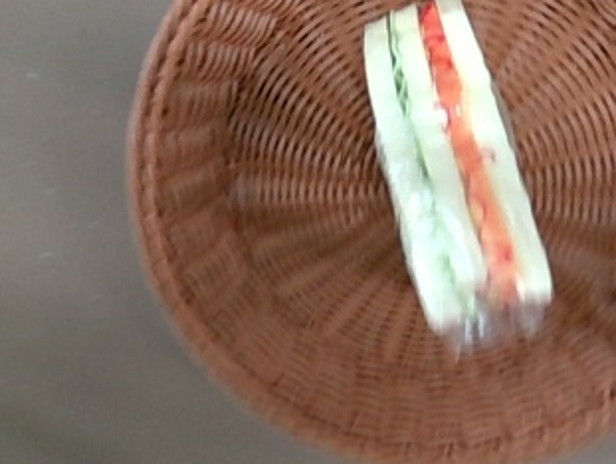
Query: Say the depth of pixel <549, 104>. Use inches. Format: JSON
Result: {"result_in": 15}
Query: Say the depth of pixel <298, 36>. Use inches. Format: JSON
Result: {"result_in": 15}
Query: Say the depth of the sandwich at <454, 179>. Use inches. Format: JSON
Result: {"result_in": 12}
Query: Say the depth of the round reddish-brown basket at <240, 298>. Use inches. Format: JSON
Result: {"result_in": 16}
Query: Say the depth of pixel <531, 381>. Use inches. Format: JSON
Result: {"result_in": 16}
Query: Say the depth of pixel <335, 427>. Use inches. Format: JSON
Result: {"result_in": 16}
